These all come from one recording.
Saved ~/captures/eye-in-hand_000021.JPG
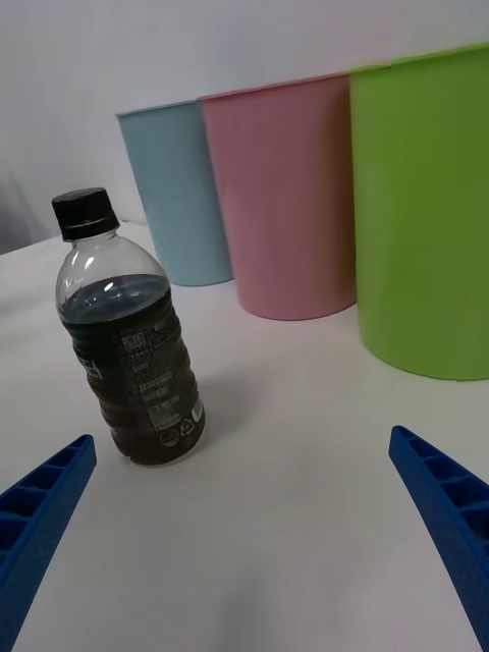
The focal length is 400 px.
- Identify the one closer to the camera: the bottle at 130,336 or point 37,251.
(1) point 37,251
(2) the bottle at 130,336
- 2
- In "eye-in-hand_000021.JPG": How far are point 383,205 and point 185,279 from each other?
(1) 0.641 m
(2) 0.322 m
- 2
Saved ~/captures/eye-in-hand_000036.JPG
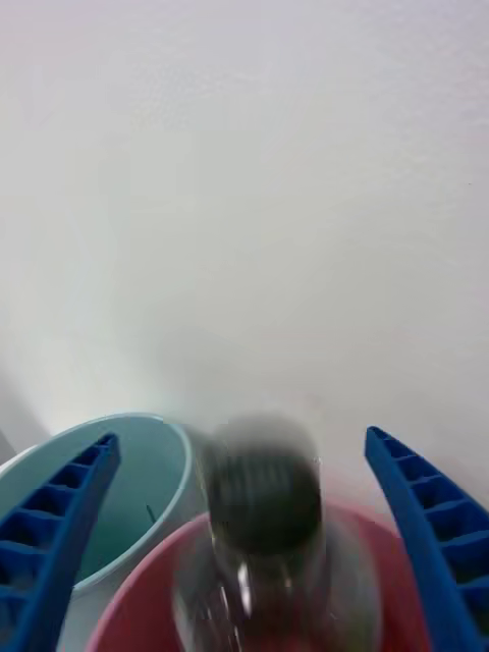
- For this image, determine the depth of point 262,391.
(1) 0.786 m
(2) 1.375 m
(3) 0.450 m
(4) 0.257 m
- 4
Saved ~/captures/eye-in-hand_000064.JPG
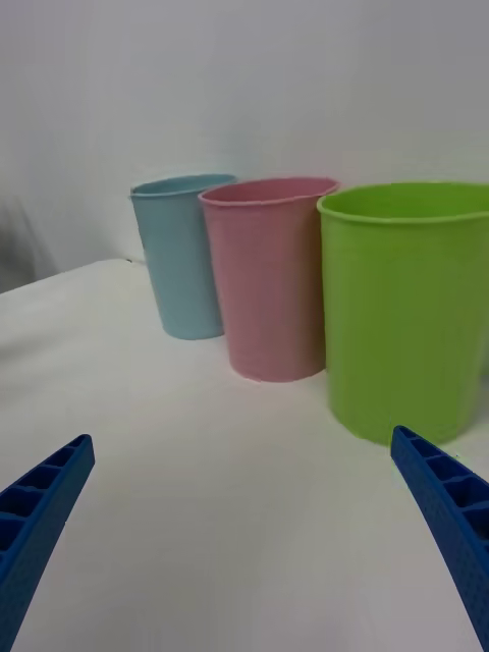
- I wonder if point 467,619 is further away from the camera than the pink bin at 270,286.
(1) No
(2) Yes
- 1
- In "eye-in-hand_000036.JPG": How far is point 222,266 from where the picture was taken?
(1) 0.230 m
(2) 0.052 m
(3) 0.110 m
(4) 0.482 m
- 1
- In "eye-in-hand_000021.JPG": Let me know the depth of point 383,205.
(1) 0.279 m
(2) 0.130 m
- 1
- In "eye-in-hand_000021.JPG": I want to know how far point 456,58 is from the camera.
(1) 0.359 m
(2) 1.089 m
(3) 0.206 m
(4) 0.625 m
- 3
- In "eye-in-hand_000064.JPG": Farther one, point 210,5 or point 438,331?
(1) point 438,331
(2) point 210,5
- 2
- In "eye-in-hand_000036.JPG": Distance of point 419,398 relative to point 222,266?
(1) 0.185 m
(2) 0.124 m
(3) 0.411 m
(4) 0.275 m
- 2
